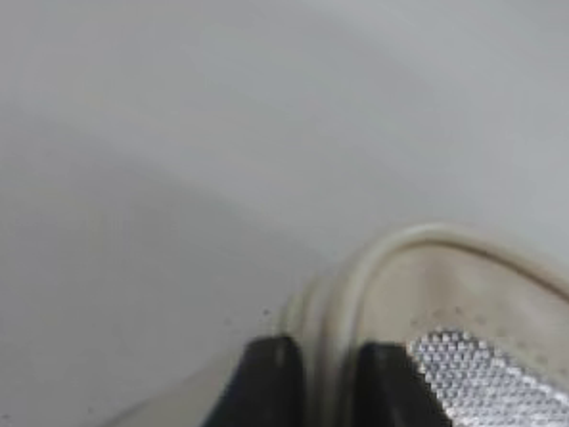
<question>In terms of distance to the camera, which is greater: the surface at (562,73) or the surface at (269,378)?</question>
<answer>surface at (562,73)</answer>
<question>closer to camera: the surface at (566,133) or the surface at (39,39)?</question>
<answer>surface at (39,39)</answer>
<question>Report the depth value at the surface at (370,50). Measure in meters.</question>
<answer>0.309</answer>
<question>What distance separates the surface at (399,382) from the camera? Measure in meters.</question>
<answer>0.104</answer>
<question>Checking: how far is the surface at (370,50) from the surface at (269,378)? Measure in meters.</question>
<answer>0.218</answer>
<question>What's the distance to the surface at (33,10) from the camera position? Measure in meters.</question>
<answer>0.277</answer>
